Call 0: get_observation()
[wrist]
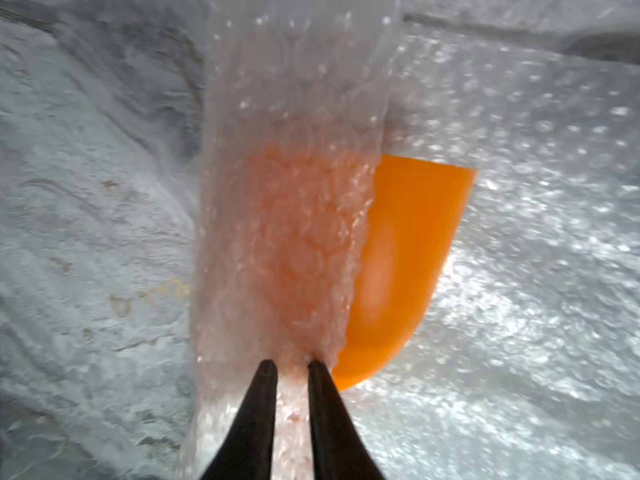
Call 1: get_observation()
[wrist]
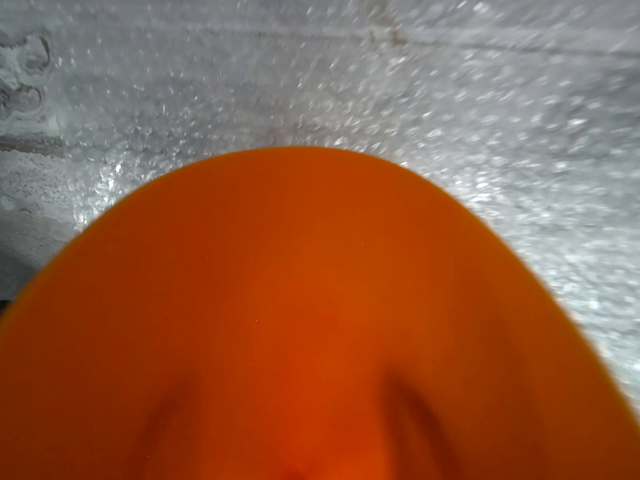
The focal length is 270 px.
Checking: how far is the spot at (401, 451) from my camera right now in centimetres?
about 6.5 centimeters

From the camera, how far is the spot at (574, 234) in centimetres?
about 16.8 centimeters

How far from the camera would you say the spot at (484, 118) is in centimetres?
about 14.9 centimeters

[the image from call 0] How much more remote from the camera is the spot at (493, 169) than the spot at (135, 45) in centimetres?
about 3.1 centimeters

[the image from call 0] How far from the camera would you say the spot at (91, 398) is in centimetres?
about 18.7 centimeters

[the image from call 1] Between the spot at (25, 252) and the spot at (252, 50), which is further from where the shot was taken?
the spot at (25, 252)

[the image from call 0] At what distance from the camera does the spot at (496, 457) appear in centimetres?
about 22.1 centimeters

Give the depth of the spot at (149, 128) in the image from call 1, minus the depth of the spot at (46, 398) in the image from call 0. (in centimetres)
-3.1 centimeters

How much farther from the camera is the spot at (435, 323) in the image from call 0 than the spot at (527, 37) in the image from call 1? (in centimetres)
4.9 centimeters

